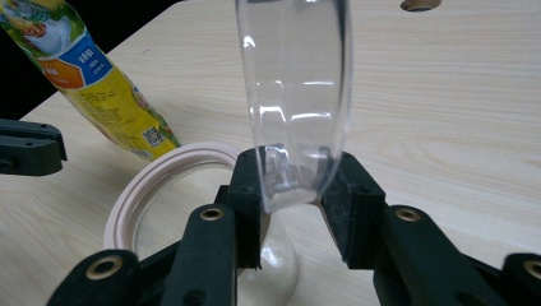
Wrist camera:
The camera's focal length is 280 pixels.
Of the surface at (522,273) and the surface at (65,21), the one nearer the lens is the surface at (522,273).
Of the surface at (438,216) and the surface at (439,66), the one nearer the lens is the surface at (438,216).
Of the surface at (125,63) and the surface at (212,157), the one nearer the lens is the surface at (212,157).
